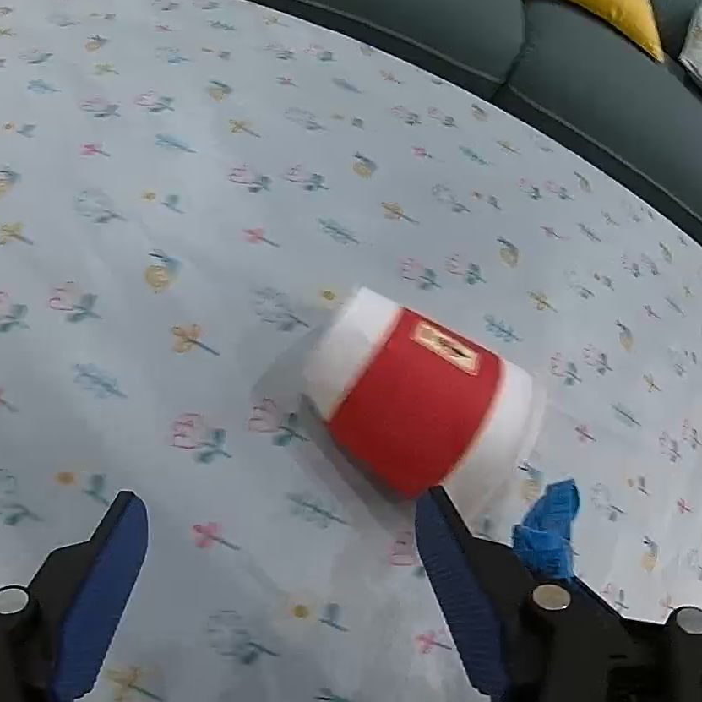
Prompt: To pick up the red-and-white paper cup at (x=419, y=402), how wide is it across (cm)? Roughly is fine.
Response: around 6 cm

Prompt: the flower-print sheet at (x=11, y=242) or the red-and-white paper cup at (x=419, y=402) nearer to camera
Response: the red-and-white paper cup

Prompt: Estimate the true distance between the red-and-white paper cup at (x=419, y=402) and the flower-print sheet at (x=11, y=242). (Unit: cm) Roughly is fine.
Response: around 19 cm

